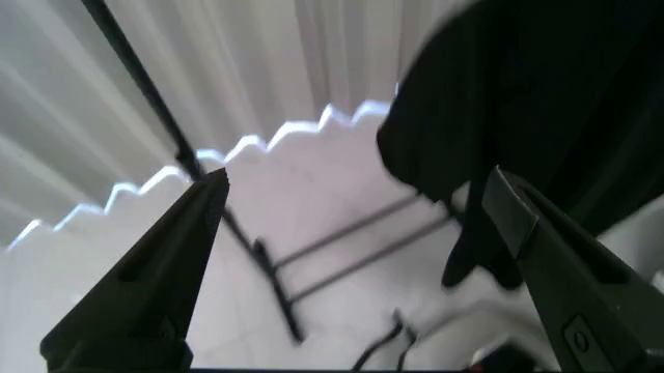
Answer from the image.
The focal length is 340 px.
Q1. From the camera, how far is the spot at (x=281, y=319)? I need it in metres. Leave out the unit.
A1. 1.092

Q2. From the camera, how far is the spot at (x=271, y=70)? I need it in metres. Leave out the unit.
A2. 1.034

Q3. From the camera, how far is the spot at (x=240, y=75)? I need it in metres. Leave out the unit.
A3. 1.003

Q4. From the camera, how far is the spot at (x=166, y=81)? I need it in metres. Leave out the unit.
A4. 0.936

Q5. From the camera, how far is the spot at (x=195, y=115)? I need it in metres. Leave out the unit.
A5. 1.057

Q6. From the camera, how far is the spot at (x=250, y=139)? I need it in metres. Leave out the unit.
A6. 1.262

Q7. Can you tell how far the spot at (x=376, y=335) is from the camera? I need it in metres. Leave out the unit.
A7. 1.055

